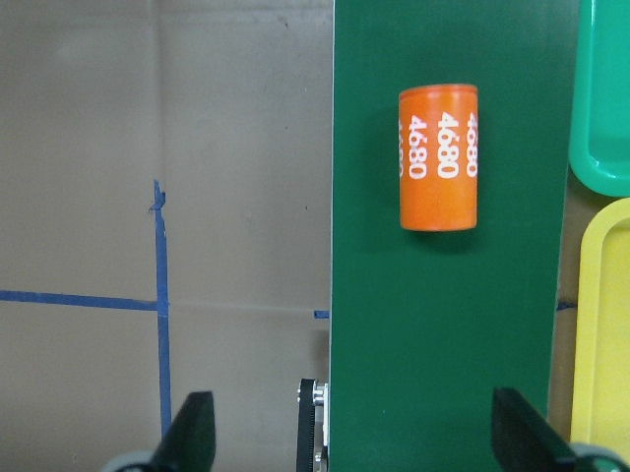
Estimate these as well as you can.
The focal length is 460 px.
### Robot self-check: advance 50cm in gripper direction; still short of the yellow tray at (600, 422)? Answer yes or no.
No.

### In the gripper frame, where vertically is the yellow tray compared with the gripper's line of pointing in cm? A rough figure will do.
11cm down.

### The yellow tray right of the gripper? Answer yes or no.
Yes.

